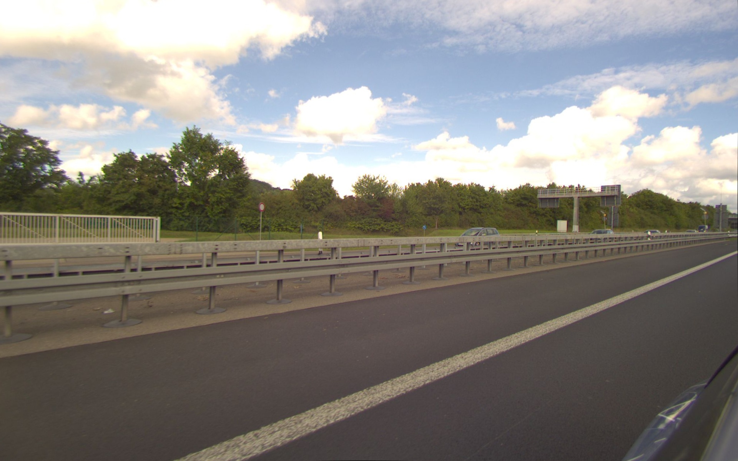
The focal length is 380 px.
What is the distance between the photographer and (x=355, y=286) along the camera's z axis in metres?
9.62

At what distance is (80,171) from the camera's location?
39992 mm

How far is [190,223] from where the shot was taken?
43713mm

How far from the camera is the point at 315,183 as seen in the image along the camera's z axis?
7221 cm

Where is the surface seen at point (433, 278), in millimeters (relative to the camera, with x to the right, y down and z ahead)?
(2013, 1462, 11039)

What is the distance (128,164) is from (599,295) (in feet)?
146

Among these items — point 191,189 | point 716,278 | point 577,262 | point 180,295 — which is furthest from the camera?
point 191,189

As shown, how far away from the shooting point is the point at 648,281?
10.8 m

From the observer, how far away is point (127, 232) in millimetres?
23291

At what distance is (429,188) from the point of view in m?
59.5

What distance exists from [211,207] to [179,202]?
4.54 metres

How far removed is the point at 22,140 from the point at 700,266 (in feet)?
167

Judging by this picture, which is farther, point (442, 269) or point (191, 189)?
point (191, 189)

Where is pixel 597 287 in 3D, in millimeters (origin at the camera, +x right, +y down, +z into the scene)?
(5709, 1452, 9346)

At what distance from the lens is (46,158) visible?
37342mm

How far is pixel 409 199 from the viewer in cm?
7939

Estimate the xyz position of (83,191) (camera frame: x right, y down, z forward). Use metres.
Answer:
(-29.72, -3.58, 40.40)

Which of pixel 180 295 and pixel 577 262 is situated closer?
pixel 180 295

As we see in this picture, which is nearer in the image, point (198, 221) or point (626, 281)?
point (626, 281)

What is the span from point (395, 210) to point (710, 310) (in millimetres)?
69866

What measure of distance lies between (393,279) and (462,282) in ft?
6.50

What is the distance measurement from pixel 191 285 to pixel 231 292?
2.84 meters

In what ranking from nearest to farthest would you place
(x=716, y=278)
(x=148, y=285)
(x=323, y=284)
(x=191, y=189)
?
(x=148, y=285) → (x=323, y=284) → (x=716, y=278) → (x=191, y=189)
